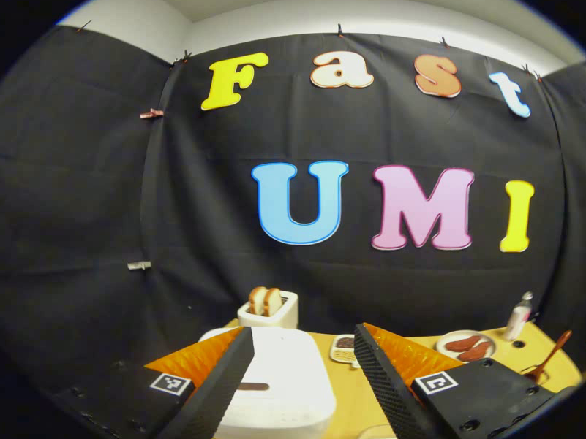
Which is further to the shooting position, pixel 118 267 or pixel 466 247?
pixel 118 267

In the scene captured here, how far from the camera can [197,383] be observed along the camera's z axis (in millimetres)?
72

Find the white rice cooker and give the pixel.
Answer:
[283,392]

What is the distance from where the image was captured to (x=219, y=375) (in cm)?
8.1

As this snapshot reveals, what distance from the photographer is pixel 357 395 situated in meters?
0.38

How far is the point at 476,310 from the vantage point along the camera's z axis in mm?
601

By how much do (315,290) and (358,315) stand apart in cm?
18.5

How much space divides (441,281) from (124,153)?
1.29 meters

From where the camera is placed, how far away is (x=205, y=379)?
7.6 centimetres

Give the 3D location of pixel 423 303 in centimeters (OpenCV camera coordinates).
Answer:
(45.1, 32.8, 66.7)

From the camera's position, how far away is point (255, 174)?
31.88 inches

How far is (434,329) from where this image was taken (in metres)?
0.65

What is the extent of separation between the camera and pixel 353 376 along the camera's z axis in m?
0.46

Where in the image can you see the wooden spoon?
(549, 356)

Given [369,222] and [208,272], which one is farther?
[208,272]

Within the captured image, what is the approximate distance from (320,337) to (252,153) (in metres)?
0.76

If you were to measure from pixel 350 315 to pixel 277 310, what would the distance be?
0.943 feet

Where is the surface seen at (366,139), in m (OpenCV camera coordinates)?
(0.242, -0.302, 0.703)

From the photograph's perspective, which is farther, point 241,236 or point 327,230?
point 241,236
